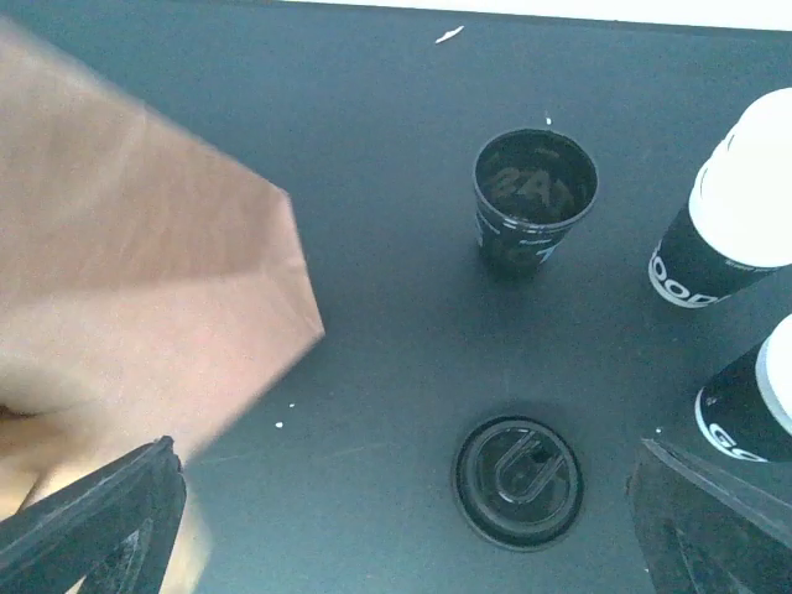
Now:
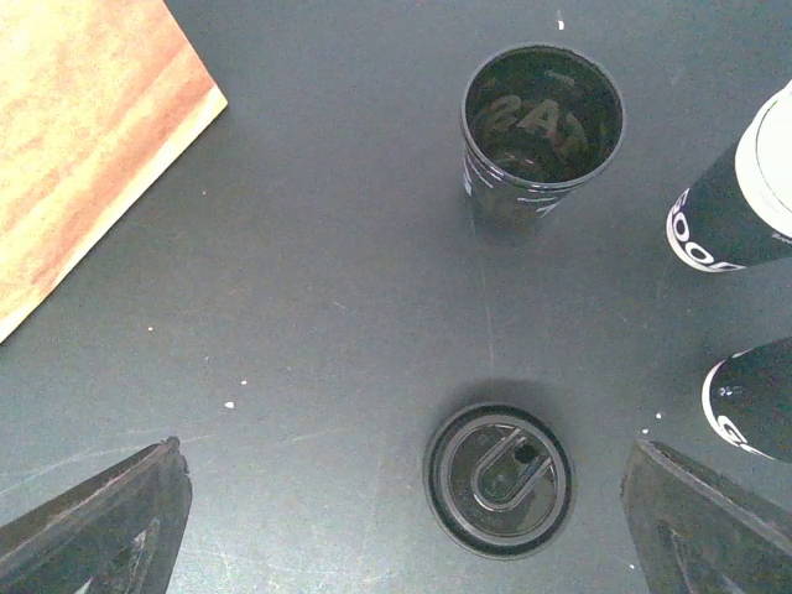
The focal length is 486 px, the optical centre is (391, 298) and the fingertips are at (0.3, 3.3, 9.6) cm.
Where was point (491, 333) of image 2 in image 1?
[505, 361]
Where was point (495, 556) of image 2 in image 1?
[518, 547]
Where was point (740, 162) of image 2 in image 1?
[692, 208]
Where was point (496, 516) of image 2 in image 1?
[518, 507]
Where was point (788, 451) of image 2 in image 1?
[776, 448]
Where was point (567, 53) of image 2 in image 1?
[551, 134]
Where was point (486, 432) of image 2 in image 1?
[505, 435]
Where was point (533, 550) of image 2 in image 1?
[552, 540]
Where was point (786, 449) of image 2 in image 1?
[774, 447]
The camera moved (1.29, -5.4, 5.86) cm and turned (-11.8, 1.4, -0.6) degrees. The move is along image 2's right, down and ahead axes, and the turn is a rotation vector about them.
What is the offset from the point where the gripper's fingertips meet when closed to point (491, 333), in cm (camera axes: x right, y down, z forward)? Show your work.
Match in image 1: (505, 361)
Lens distortion: small
Corrected for the turn = (505, 361) rotated by (11.8, -1.4, 0.6) degrees = (492, 262)
Parallax in y = 262 − 333 = -71 px
Pixels from centre = 262 − 298 = -36 px
Depth = (focal length × move down − pixels from centre × move ahead) ÷ parallax = (486 × (-5.4) − (-36) × 5.86) ÷ (-71) = (-2624.4 − (-210.96)) ÷ (-71) = -2413.44 ÷ (-71) = 34.0 cm
Right of the camera = (x − centre x) × depth ÷ focal length = (491 − 391) × 34.0 ÷ 486 = 7.0 cm
Down from the camera = (y − centre y) × depth ÷ focal length = (333 − 298) × 34.0 ÷ 486 = 2.4 cm
From the fingertips = (right, down, depth) − fingertips = (7.0, 2.4, 34.0) − (0.3, 3.3, 9.6) = (6.7, -0.9, 24.4) cm
Between the fingers? no
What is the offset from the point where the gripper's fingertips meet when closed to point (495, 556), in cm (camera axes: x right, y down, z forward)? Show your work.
Match in image 1: (518, 547)
Lens distortion: small
Corrected for the turn = (518, 547) rotated by (11.8, -1.4, 0.6) degrees = (494, 431)
Parallax in y = 431 − 556 = -125 px
Pixels from centre = 431 − 298 = 133 px
Depth = (focal length × move down − pixels from centre × move ahead) ÷ parallax = (486 × (-5.4) − 133 × 5.86) ÷ (-125) = (-2624.4 − 779.38) ÷ (-125) = -3403.78 ÷ (-125) = 27.2 cm
Right of the camera ≈ 5.9 cm
Down from the camera ≈ 14.6 cm
From the fingertips = (right, down, depth) − fingertips = (5.9, 14.6, 27.2) − (0.3, 3.3, 9.6) = (5.6, 11.3, 17.6) cm
Between the fingers? no
